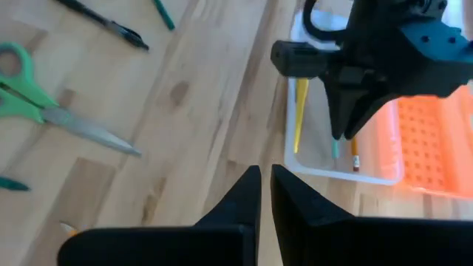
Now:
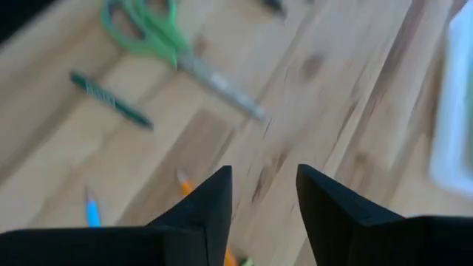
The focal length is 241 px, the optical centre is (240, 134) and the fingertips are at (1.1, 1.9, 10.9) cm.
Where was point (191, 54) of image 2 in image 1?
[57, 108]
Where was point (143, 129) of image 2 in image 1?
[19, 192]
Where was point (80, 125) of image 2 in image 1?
out of view
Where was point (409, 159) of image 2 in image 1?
[270, 154]
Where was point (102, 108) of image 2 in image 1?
out of view
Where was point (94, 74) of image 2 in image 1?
out of view
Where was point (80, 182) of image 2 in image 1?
out of view
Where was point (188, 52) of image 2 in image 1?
[53, 107]
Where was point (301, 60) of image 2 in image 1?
[168, 89]
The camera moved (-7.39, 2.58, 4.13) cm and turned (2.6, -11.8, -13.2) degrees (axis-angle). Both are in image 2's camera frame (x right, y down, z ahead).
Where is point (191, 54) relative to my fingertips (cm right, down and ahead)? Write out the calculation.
In image 1: (57, 108)
Lens distortion: small
Corrected for the turn = (57, 108) rotated by (-2.6, 11.8, 13.2) degrees = (134, 91)
Shift in x = 134 − 191 = -57 px
Pixels from centre = 134 − 240 = -106 px
Depth = (focal length × move right − pixels from centre × move ahead) / shift = (241 × (-7.39) − (-106) × 4.13) / (-57) = (-1780.99 − (-437.78)) / (-57) = -1343.21 / (-57) = 23.6 cm
Right of the camera = (x − centre x) × depth / focal length = (191 − 240) × 23.6 / 241 = -4.8 cm
Down from the camera = (y − centre y) × depth / focal length = (54 − 134) × 23.6 / 241 = -7.8 cm
Offset = (right, down, depth) − fingertips = (-4.8, -7.8, 23.6) − (1.1, 1.9, 10.9) = (-5.9, -9.7, 12.7) cm
Would closing now pinch that exact spot? no
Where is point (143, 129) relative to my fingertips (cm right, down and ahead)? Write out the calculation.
In image 1: (19, 192)
Lens distortion: small
Corrected for the turn = (19, 192) rotated by (-2.6, 11.8, 13.2) degrees = (88, 154)
Shift in x = 88 − 143 = -55 px
Pixels from centre = 88 − 240 = -152 px
Depth = (focal length × move right − pixels from centre × move ahead) / shift = (241 × (-7.39) − (-152) × 4.13) / (-55) = (-1780.99 − (-627.76)) / (-55) = -1153.23 / (-55) = 21.0 cm
Right of the camera = (x − centre x) × depth / focal length = (143 − 240) × 21.0 / 241 = -8.5 cm
Down from the camera = (y − centre y) × depth / focal length = (129 − 134) × 21.0 / 241 = -0.4 cm
Offset = (right, down, depth) − fingertips = (-8.5, -0.4, 21.0) − (1.1, 1.9, 10.9) = (-9.6, -2.3, 10.1) cm
Would closing now pinch that exact spot? no
